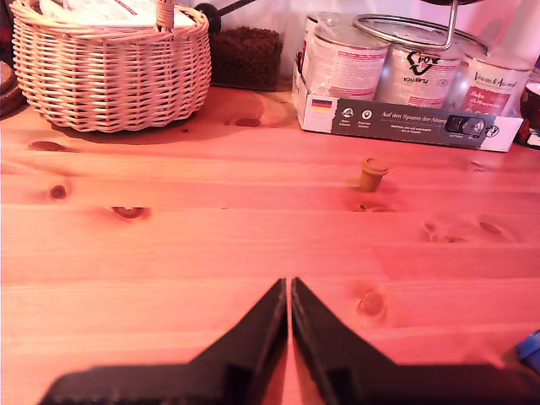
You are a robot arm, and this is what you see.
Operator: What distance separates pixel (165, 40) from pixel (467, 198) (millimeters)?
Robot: The distance is about 383 millimeters.
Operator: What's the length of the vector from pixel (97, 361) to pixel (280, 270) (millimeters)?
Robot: Estimated: 145 millimeters.
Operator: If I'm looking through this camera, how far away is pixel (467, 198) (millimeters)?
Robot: Roughly 444 millimeters from the viewpoint.
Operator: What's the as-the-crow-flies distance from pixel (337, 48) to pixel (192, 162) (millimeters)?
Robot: Roughly 229 millimeters in a straight line.
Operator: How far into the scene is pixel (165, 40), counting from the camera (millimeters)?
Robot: Looks like 416 millimeters.
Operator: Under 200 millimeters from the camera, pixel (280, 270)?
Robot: No
